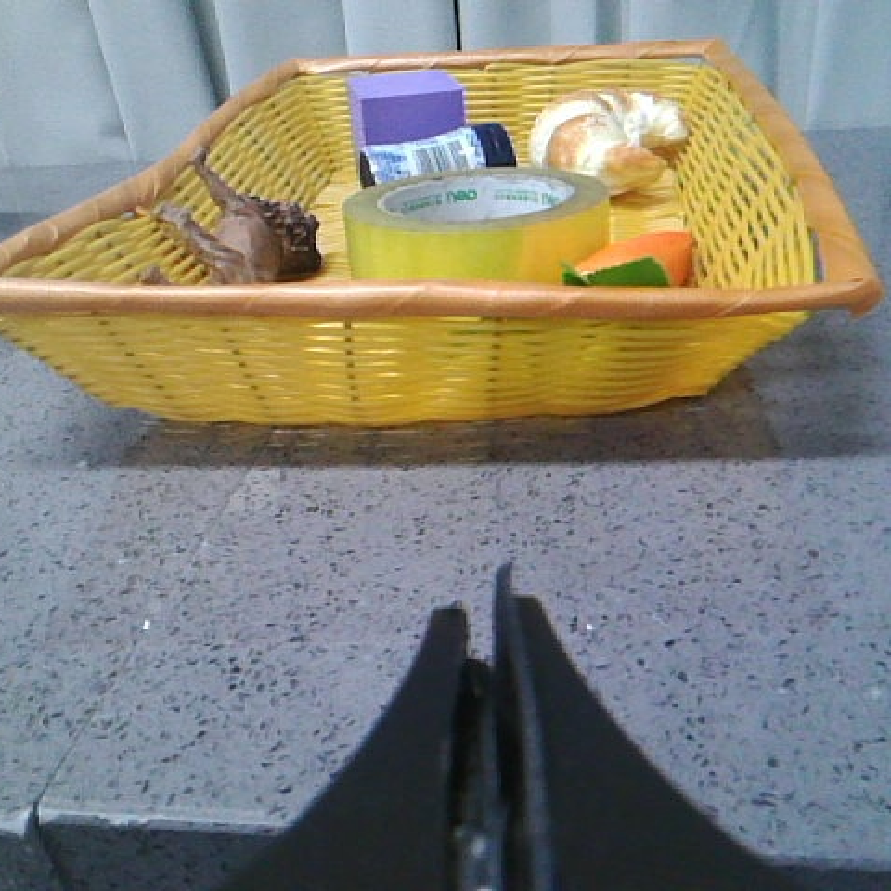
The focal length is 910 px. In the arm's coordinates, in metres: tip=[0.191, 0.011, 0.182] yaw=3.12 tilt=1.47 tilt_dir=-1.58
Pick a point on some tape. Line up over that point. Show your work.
Tape: at (503, 223)
Going straight down, the gripper lands: below the picture
Error right in the picture: about 0.008 m
Error up in the picture: about 0.246 m
Picture right, in the arm's axes = (cos(yaw), sin(yaw)) = (cos(3.12), sin(3.12)) = (-1.000, 0.022)
Picture up, in the arm's axes = (-sin(yaw), cos(yaw)) = (-0.022, -1.000)
Move = error right * picture right + error up * picture up = 0.008 * (-1.000, 0.022) + 0.246 * (-0.022, -1.000) = (-0.013, -0.246) m
Target = tip + move = (0.191, 0.011) + (-0.013, -0.246) = (0.178, -0.235) m
Length of the move = sqrt((-0.013)^2 + (-0.246)^2) = 0.246 m
Lined up to begin with (within 0.02 m)? 0.246 >= 0.02, so no
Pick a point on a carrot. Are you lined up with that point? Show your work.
Carrot: at (672, 245)
Going straight down, the gripper lands: below the picture
Error right in the picture: about 0.080 m
Error up in the picture: about 0.298 m
Picture right, in the arm's axes = (cos(yaw), sin(yaw)) = (cos(3.12), sin(3.12)) = (-1.000, 0.022)
Picture up, in the arm's axes = (-sin(yaw), cos(yaw)) = (-0.022, -1.000)
Move = error right * picture right + error up * picture up = 0.080 * (-1.000, 0.022) + 0.298 * (-0.022, -1.000) = (-0.087, -0.296) m
Target = tip + move = (0.191, 0.011) + (-0.087, -0.296) = (0.104, -0.285) m
Length of the move = sqrt((-0.087)^2 + (-0.296)^2) = 0.309 m
Lined up (within 0.02 m)? 0.309 >= 0.02, so no
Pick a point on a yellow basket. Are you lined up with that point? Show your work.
Yellow basket: at (335, 348)
Going straight down, the gripper lands: below the picture
Error right in the picture: about -0.050 m
Error up in the picture: about 0.183 m
Picture right, in the arm's axes = (cos(yaw), sin(yaw)) = (cos(3.12), sin(3.12)) = (-1.000, 0.022)
Picture up, in the arm's axes = (-sin(yaw), cos(yaw)) = (-0.022, -1.000)
Move = error right * picture right + error up * picture up = -0.050 * (-1.000, 0.022) + 0.183 * (-0.022, -1.000) = (0.046, -0.184) m
Target = tip + move = (0.191, 0.011) + (0.046, -0.184) = (0.237, -0.173) m
Length of the move = sqrt(0.046^2 + (-0.184)^2) = 0.190 m
Lined up (within 0.02 m)? 0.190 >= 0.02, so no
